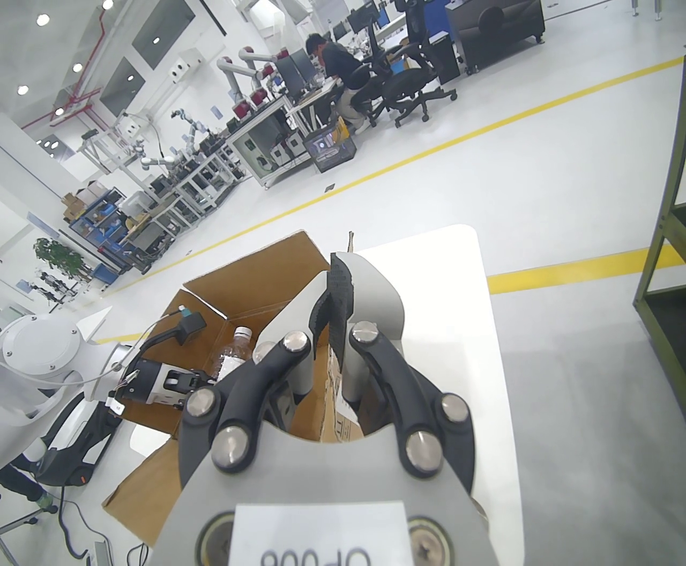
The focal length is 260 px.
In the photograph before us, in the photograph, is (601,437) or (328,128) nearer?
(601,437)

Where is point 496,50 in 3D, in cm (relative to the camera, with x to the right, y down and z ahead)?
(178.8, -246.5, 252.1)

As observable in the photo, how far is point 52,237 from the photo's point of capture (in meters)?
4.640

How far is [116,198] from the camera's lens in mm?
4921

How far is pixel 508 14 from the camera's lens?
87.78 inches

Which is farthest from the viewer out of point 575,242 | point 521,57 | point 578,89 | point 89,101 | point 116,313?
point 89,101

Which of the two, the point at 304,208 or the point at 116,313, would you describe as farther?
the point at 116,313

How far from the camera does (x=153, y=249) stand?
5133 mm

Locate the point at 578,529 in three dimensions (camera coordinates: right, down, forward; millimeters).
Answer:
(628, 639, 552)

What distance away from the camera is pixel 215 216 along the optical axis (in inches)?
185.68

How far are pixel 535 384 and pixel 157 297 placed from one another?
162.60 inches

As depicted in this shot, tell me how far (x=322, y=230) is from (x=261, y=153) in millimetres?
2206

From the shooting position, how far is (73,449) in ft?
5.377

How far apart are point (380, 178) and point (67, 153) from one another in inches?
284.29

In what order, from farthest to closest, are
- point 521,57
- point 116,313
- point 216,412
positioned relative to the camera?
point 116,313 > point 521,57 > point 216,412

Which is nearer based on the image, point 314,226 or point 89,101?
point 314,226

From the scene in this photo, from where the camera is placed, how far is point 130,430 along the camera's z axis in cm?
185.2

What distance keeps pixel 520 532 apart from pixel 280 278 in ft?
1.489

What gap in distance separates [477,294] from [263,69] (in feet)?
13.804

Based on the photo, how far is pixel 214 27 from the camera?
4.571 m

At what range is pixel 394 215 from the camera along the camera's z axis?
1847mm

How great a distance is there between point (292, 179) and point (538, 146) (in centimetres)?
289.5

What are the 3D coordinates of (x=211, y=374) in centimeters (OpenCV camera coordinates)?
(-23.4, 18.8, 49.4)
